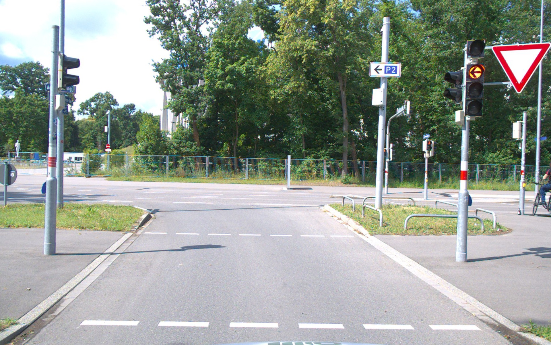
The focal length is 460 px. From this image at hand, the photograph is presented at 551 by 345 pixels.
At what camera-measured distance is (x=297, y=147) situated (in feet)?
143

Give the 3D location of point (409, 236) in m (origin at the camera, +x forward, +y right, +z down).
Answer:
(10.17, 2.83, 1.40)

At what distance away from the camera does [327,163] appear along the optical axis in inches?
1672

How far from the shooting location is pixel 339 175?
43.2 meters

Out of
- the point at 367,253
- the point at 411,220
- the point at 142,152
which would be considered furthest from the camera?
the point at 142,152

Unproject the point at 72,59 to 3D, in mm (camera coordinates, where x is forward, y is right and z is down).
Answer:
(7244, -3246, -1647)

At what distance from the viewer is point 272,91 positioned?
41970mm

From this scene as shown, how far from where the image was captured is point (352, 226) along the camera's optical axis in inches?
472

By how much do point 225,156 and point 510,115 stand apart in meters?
28.6

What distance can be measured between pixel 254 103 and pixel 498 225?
34.5m

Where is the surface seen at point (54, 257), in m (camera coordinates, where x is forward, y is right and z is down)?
(7.24, -3.52, 1.30)

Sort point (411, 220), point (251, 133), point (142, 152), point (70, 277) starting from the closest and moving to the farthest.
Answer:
point (70, 277)
point (411, 220)
point (142, 152)
point (251, 133)

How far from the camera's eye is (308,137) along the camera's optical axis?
47.6m

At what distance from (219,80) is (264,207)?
2662 centimetres

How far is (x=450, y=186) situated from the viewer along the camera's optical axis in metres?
39.2

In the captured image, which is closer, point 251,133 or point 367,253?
point 367,253

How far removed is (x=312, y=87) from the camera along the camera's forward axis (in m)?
42.6

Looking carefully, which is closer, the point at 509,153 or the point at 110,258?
the point at 110,258

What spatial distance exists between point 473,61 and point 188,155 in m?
38.2

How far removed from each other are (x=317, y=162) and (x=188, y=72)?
14336 mm

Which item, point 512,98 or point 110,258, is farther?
point 512,98

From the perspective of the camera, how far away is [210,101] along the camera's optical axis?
41371 millimetres

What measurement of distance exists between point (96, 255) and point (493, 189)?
36519 mm
